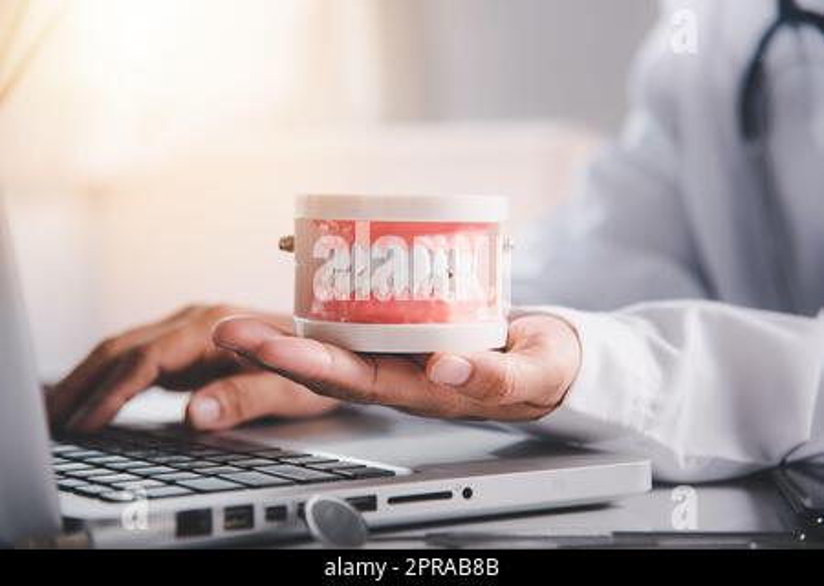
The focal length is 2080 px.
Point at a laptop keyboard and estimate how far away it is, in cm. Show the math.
Location: (187, 466)
Endpoints: (52, 458), (392, 473)
Size in pixels = √((392 − 52)² + (473 − 458)²) = 340 px
Real size ≈ 13.6 cm
Distance from the camera = focal length × real size / size in pixels = 2080 × 13.6 / 340 = 83.2 cm
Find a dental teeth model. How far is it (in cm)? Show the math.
Location: (401, 271)
Endpoints: (295, 266), (508, 279)
Size in pixels = √((508 − 295)² + (279 − 266)²) = 213 px
Real size ≈ 8.2 cm
Distance from the camera = focal length × real size / size in pixels = 2080 × 8.2 / 213 = 80.1 cm
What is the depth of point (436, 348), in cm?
80.7
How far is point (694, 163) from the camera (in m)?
1.204
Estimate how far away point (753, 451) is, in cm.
92.1
